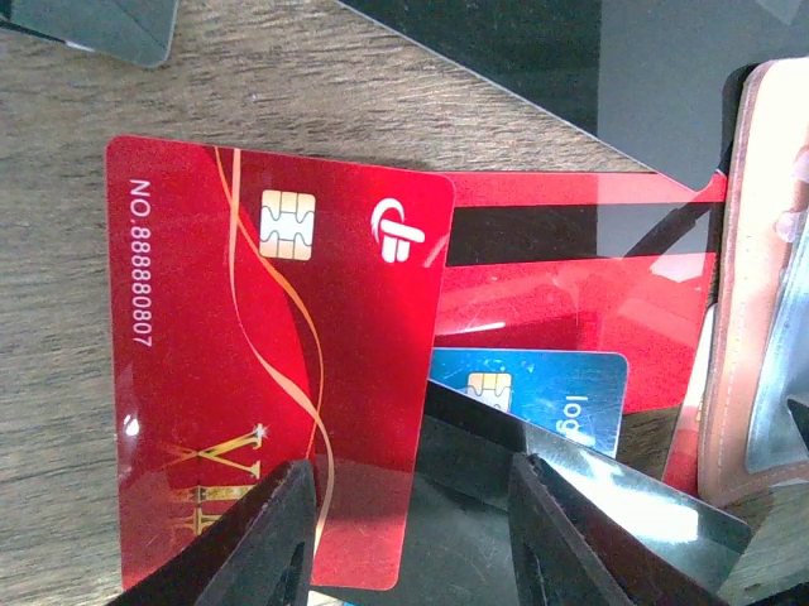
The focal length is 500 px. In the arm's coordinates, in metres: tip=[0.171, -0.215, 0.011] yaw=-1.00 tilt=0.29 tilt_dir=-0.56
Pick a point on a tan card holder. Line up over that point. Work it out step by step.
Tan card holder: at (767, 192)
Spot straight below the gripper: (412, 487)
Error right in the picture ≈ 0.078 m
Error up in the picture ≈ 0.052 m
Picture right, in the arm's axes = (cos(yaw), sin(yaw)) = (cos(-1.00), sin(-1.00)) = (0.540, -0.841)
Picture up, in the arm's axes = (-sin(yaw), cos(yaw)) = (0.841, 0.540)
Move = error right · picture right + error up · picture up = 0.078 · (0.540, -0.841) + 0.052 · (0.841, 0.540) = (0.086, -0.038) m
New position = tip + move = (0.171, -0.215) + (0.086, -0.038) = (0.257, -0.253) m
Distance to move = √(0.086² + (-0.038)²) = 0.094 m
Lined up before moving (within 0.02 m)? 0.094 ≥ 0.02, so no
